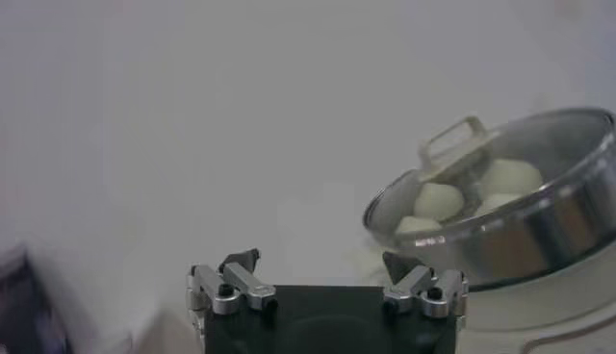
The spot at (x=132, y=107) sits 705 mm from the camera.
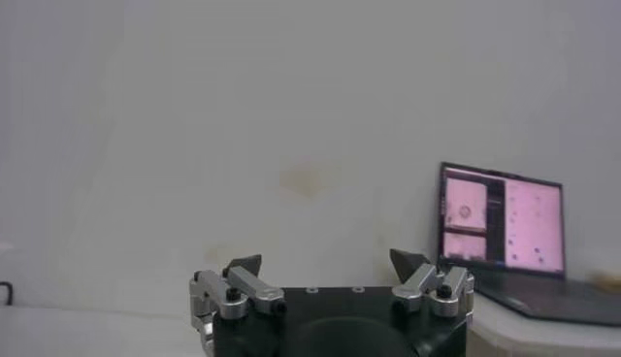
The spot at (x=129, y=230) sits 644 mm from the camera.
